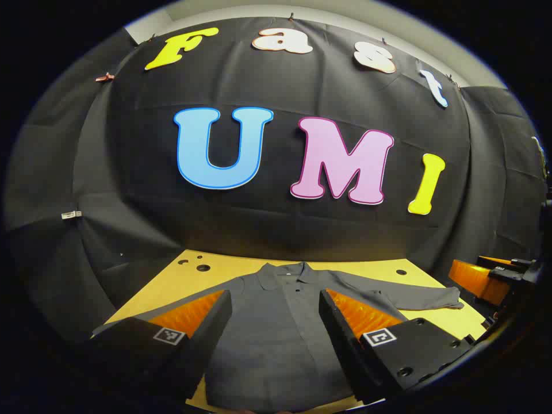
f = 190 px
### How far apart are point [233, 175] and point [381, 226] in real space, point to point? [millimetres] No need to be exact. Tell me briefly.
Around 610 millimeters.

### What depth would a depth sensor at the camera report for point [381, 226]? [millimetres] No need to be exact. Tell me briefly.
659 millimeters from the camera.

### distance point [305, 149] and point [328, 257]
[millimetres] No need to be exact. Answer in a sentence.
My estimate is 496 millimeters.

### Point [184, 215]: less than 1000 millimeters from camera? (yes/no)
Yes

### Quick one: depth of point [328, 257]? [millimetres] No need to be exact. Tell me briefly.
722 millimeters.

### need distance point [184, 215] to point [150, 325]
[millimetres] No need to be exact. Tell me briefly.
Around 653 millimeters.

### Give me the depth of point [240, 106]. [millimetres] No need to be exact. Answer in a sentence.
The depth is 506 millimeters.

